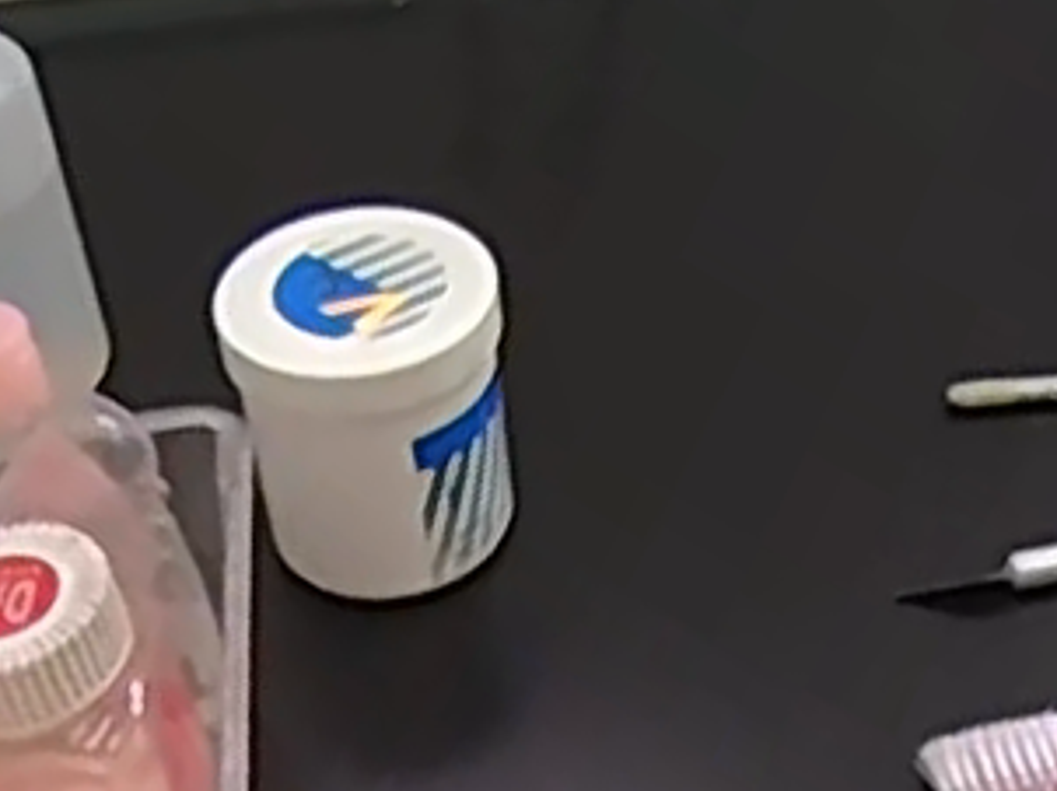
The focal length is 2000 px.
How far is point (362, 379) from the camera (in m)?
0.400
